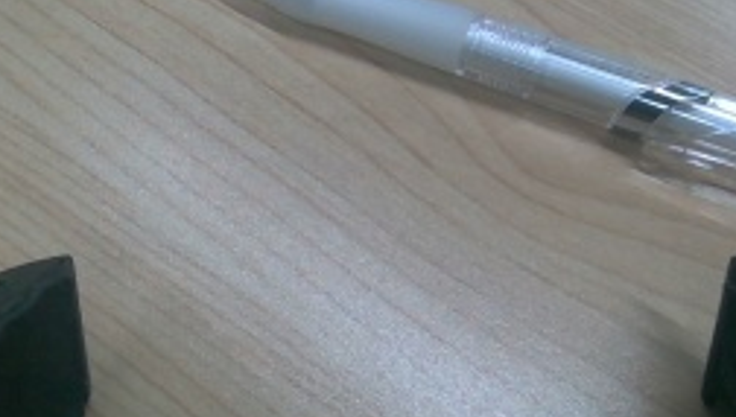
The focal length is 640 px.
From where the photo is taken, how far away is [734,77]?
0.128 meters

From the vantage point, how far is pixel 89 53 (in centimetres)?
12.6

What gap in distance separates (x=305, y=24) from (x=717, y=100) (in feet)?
0.254

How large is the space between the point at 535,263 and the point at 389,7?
0.055 meters

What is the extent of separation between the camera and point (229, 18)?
0.131 metres

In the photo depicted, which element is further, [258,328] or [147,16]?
[147,16]

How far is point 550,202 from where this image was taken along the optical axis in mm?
113

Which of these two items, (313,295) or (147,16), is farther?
(147,16)

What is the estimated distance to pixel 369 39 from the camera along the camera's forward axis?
0.408 ft

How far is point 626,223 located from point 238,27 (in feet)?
0.274

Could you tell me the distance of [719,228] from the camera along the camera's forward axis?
11.2 centimetres

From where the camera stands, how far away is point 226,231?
0.353 feet

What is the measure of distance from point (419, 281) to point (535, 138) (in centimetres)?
3.7

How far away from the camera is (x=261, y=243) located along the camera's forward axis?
10.7cm

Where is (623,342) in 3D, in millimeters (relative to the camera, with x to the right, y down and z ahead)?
(40, 21, 101)

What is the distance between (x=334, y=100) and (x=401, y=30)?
18 mm

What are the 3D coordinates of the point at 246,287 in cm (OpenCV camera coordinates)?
(-2.0, 1.3, 10.3)

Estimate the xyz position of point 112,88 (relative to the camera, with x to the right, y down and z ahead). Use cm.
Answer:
(-4.9, -2.3, 12.1)

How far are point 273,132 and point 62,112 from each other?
0.133 ft

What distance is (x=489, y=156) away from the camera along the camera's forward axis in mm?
117

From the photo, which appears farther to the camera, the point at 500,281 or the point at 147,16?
the point at 147,16
